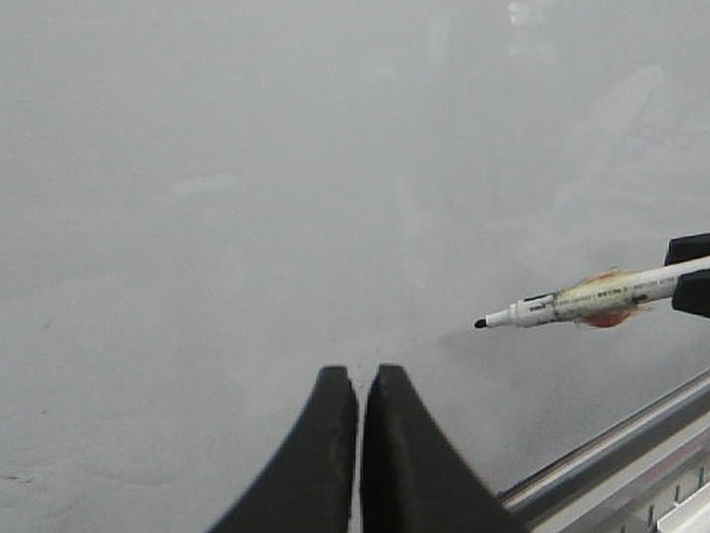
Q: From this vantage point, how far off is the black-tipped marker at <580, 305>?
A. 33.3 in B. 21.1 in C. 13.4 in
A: C
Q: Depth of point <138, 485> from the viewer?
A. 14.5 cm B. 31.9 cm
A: B
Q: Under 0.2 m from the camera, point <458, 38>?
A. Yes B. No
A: B
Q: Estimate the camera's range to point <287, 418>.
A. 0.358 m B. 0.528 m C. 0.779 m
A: A
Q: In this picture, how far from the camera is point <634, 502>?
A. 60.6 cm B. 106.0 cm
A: A
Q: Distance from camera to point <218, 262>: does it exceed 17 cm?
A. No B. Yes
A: B
